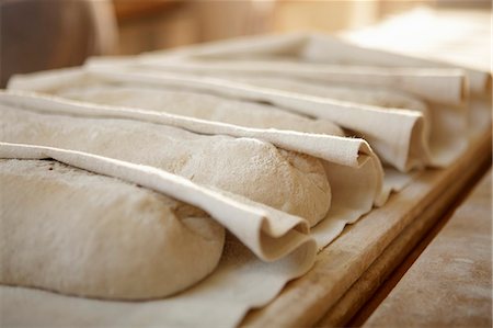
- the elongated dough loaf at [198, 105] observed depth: 101cm
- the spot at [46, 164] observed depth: 84cm
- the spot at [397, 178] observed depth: 103cm
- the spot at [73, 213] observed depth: 77cm
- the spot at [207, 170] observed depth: 85cm
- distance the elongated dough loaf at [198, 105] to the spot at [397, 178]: 21cm
